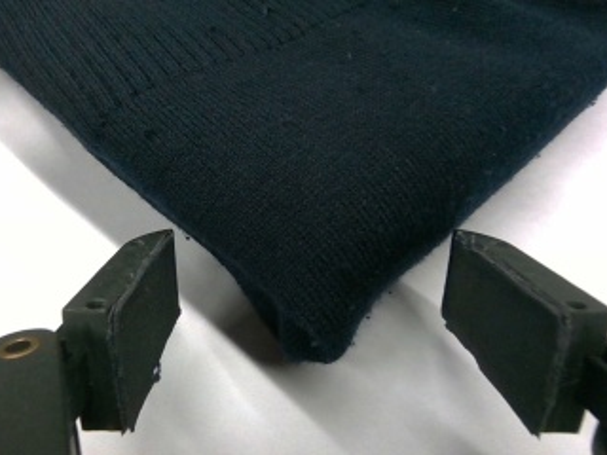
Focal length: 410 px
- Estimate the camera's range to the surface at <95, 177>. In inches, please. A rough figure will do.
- Approximately 5 in.
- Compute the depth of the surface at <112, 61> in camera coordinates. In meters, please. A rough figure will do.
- Its depth is about 0.10 m.
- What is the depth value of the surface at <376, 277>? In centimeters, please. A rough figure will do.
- Depth: 8 cm.
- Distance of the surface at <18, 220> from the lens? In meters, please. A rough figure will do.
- Approximately 0.13 m.
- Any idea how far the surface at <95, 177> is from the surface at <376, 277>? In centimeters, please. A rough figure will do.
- Estimated: 11 cm.
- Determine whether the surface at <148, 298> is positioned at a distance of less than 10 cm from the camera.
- Yes
